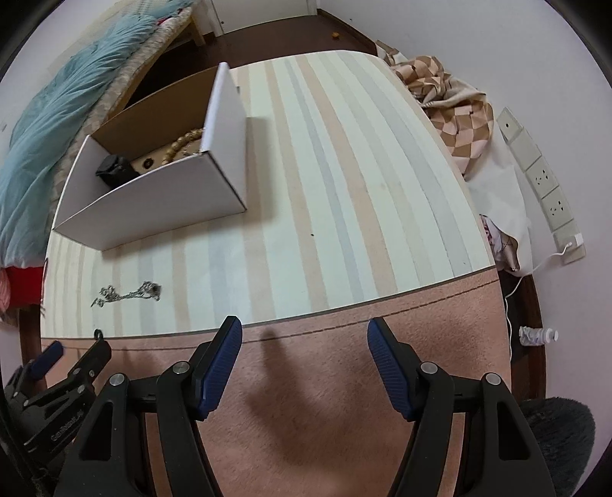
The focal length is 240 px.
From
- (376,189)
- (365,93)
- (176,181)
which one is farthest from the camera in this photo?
(365,93)

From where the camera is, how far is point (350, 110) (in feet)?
0.642

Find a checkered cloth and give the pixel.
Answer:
[448, 103]

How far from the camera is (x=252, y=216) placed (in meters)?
0.171

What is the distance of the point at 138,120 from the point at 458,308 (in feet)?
1.084

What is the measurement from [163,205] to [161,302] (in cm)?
7.6

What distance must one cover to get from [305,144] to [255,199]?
0.218 feet

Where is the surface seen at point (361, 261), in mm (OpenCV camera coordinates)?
(38, 1, 154)

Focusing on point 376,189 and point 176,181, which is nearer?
point 176,181

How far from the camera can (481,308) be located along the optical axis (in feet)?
0.439

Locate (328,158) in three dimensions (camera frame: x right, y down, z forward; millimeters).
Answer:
(20, -83, 180)

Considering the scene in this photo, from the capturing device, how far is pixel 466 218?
154 millimetres

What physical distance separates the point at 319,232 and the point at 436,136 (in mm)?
155

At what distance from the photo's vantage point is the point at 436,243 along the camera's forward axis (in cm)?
15.1

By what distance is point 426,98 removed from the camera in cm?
46.9

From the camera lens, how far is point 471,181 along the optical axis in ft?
1.533

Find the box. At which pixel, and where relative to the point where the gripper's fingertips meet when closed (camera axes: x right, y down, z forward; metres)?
(153, 198), offset (-0.101, -0.077, 0.001)

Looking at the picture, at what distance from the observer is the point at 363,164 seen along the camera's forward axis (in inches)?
6.90

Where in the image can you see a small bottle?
[537,335]

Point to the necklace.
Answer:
(128, 293)
